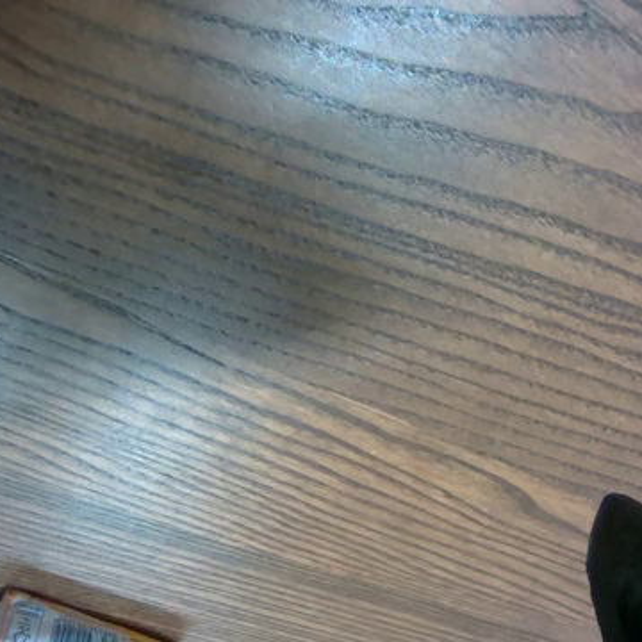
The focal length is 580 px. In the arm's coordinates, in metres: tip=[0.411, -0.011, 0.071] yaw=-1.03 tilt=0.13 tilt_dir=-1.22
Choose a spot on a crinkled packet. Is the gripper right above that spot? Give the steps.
Crinkled packet: at (29, 617)
Going straight down, the gripper lands at: (237, 314)
Error right in the picture ~ -0.078 m
Error up in the picture ~ -0.116 m
Picture right, in the arm's axes = (cos(yaw), sin(yaw)) = (cos(-1.03), sin(-1.03)) = (0.515, -0.857)
Picture up, in the arm's axes = (-sin(yaw), cos(yaw)) = (0.857, 0.515)
Move = error right * picture right + error up * picture up = -0.078 * (0.515, -0.857) + (-0.116) * (0.857, 0.515) = (-0.140, 0.007) m
New position = tip + move = (0.411, -0.011) + (-0.140, 0.007) = (0.271, -0.004) m
Distance to move = sqrt((-0.140)**2 + 0.007**2) = 0.140 m
Lined up (within 0.02 m)? 0.140 >= 0.02, so no
